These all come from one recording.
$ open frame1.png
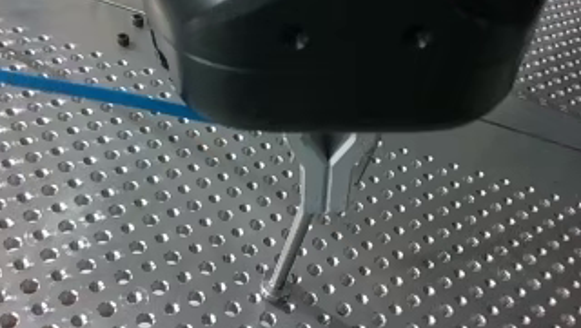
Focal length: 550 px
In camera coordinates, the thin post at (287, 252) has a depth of 27.8 centimetres.
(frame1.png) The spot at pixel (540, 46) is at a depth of 58.8 centimetres.
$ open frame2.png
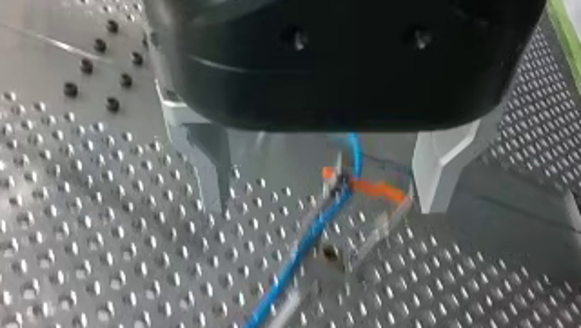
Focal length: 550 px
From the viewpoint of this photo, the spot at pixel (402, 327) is 35.7 centimetres away.
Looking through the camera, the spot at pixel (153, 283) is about 31.6 centimetres away.
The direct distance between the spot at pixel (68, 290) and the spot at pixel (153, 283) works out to 4.6 centimetres.
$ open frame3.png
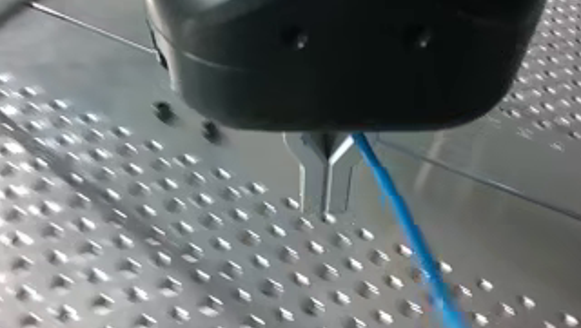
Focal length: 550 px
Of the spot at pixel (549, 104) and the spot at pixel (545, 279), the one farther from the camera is the spot at pixel (549, 104).
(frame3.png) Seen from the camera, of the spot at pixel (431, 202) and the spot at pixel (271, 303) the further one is the spot at pixel (431, 202).
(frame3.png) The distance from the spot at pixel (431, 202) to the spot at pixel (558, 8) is 27.2 centimetres.
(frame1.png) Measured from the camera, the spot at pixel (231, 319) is 28.8 centimetres away.
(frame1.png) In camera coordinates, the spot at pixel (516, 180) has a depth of 42.5 centimetres.
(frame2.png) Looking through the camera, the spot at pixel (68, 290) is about 29.5 centimetres away.
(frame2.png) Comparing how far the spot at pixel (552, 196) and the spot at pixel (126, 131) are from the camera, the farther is the spot at pixel (552, 196).
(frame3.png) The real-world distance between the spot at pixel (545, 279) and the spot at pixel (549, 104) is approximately 14.8 centimetres.
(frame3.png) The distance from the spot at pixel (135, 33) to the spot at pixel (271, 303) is 21.2 centimetres.
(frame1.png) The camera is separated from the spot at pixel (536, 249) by 37.7 centimetres.
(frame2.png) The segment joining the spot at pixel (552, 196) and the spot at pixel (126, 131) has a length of 39.4 centimetres.
